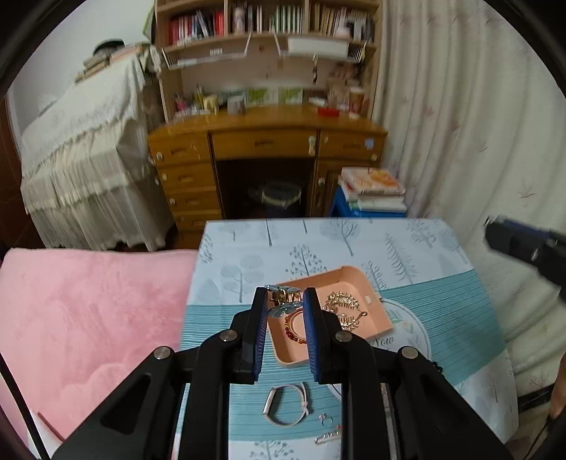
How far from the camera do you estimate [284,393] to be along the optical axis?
255 mm

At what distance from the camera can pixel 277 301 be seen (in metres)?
0.128

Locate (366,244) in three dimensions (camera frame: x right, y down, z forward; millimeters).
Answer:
(186, 9, 454)

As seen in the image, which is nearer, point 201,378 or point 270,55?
point 201,378

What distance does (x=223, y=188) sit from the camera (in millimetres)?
1132

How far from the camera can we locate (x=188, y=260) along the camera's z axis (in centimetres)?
58.0

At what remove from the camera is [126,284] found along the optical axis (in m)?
0.505

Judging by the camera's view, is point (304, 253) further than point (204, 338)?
Yes

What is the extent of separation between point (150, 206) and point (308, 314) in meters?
1.296

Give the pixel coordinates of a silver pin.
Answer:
[328, 438]

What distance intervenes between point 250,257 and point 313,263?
0.410 ft

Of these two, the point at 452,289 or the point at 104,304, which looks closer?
the point at 452,289

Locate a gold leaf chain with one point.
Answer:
(345, 307)

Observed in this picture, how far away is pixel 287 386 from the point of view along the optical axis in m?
0.263

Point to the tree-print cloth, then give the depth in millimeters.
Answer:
(442, 283), 375 millimeters

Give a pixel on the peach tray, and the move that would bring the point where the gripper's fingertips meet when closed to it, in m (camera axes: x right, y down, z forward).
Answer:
(354, 274), offset (0.126, 0.024, 0.230)

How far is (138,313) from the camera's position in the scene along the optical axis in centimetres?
45.0

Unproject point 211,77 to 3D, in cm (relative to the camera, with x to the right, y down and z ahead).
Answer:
(-45.0, -103.4, 104.3)

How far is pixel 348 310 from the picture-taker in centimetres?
34.5

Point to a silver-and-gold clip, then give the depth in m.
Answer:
[287, 294], 0.131 m

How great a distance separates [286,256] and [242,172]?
1.038m

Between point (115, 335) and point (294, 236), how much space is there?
52.7cm

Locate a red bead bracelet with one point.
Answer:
(291, 332)
